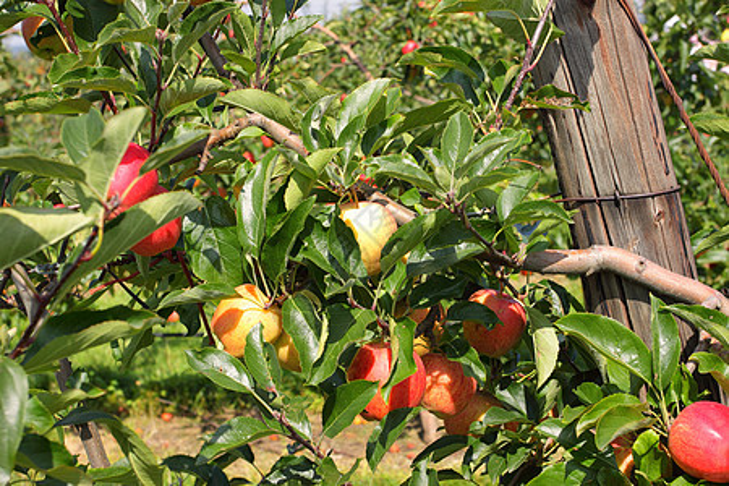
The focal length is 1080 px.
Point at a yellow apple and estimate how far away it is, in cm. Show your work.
Position in the image: (370, 230)
Edge pixels: (362, 203), (378, 272)
Size in the image = √((378 - 362)² + (272 - 203)²) = 71 px
Actual size ≈ 6.4 cm
Depth = focal length × actual size / size in the image = 1080 × 6.4 / 71 = 97.4 cm
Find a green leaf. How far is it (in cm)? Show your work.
Position in the image: (83, 332)
Edge pixels: (26, 353), (156, 315)
Size in the image = √((156 - 26)² + (353 - 315)²) = 135 px
Actual size ≈ 9.4 cm
Depth = focal length × actual size / size in the image = 1080 × 9.4 / 135 = 75.2 cm
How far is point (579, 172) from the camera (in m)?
1.10
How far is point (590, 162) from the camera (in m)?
1.09
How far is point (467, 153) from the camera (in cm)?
92.9
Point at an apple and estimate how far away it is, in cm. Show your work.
Position in the image: (379, 373)
Edge pixels: (357, 352), (417, 405)
Size in the image = √((417 - 357)² + (405 - 352)²) = 80 px
Actual size ≈ 7.3 cm
Depth = focal length × actual size / size in the image = 1080 × 7.3 / 80 = 98.5 cm
